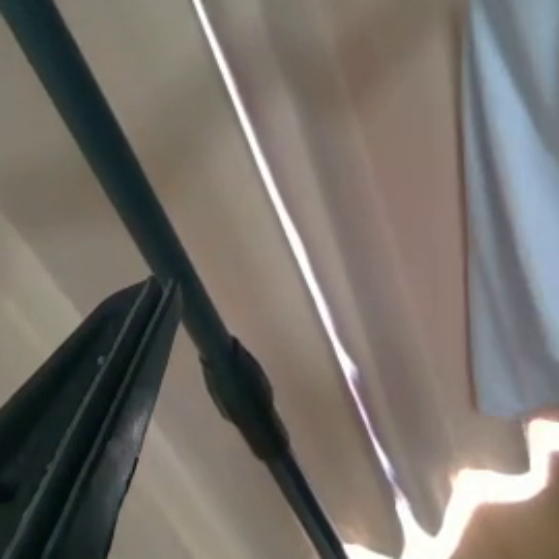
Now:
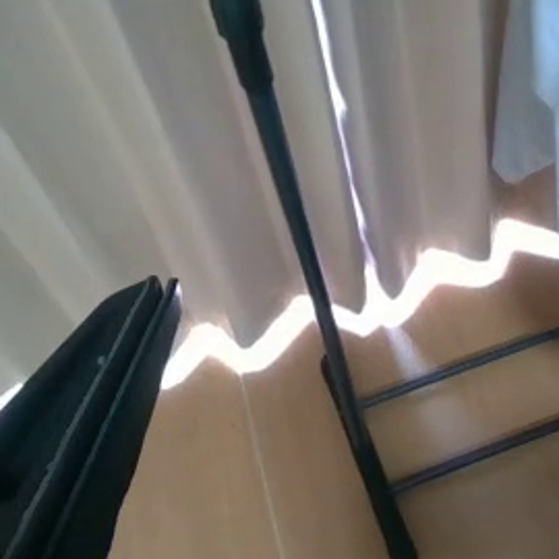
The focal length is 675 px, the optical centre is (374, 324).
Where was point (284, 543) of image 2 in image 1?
out of view
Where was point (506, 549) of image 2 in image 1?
out of view
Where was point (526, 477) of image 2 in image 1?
out of view
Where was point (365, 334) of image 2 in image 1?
out of view
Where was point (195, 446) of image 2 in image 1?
out of view
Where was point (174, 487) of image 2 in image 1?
out of view
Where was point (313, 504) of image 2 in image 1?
out of view
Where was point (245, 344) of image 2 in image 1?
out of view
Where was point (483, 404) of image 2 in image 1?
out of view
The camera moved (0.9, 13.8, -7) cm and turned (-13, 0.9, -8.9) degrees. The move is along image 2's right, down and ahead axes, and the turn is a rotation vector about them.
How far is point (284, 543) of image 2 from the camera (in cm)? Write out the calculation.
In image 1: out of view, so can't triangulate
Estimated depth: about 106.6 cm
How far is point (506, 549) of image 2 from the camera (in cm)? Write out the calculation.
In image 1: out of view, so can't triangulate
Estimated depth: about 103.1 cm
